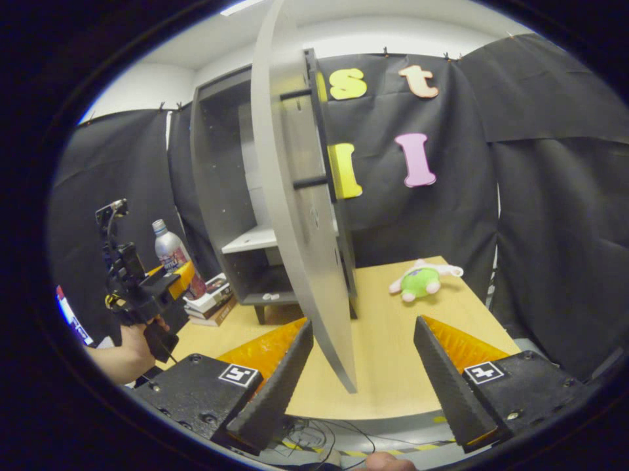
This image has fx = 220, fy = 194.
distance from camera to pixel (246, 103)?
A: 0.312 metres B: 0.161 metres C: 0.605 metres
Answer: C
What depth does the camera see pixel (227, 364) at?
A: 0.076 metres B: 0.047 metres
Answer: A
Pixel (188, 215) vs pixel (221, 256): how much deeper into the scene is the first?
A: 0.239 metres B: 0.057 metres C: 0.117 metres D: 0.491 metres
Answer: D
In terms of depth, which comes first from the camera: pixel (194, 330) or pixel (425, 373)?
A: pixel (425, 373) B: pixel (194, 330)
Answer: A
